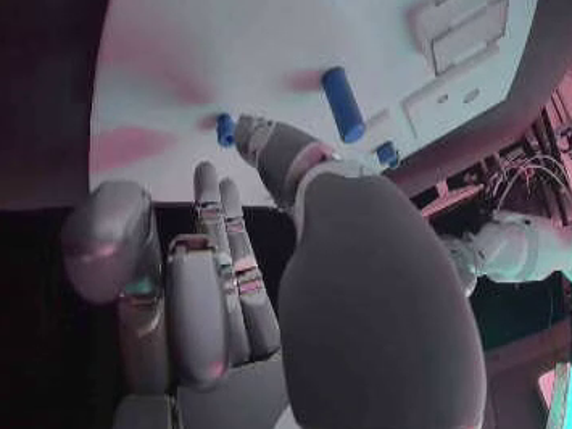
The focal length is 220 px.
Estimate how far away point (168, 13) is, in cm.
7.0
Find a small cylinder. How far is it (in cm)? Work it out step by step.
Location: (350, 126)
Edges: (331, 70), (355, 139)
Size in the image = √((355 - 331)² + (139 - 70)²) = 73 px
Actual size ≈ 4.1 cm
Distance from the camera = focal length · actual size / size in the image = 220 · 4.1 / 73 = 12.4 cm
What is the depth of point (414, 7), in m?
0.097
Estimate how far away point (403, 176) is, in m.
0.446
